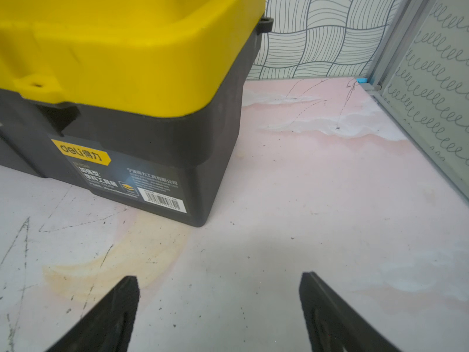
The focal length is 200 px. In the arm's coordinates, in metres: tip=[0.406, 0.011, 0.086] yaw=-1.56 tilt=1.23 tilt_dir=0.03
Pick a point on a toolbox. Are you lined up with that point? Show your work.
Toolbox: pixel (121, 60)
Where the gripper would land if lowered straight down: (221, 316)
Gap right in the picture ~ -0.032 m
Gap up in the picture ~ 0.042 m
Picture right, in the arm's axes = (cos(yaw), sin(yaw)) = (cos(-1.56), sin(-1.56)) = (0.011, -1.000)
Picture up, in the arm's axes = (-sin(yaw), cos(yaw)) = (1.000, 0.011)
Move = gap right * picture right + gap up * picture up = -0.032 * (0.011, -1.000) + 0.042 * (1.000, 0.011) = (0.042, 0.032) m
Target = tip + move = (0.406, 0.011) + (0.042, 0.032) = (0.448, 0.043) m
Length of the move = sqrt(0.042**2 + 0.032**2) = 0.053 m
Lined up (within 0.02 m)? 0.053 >= 0.02, so no
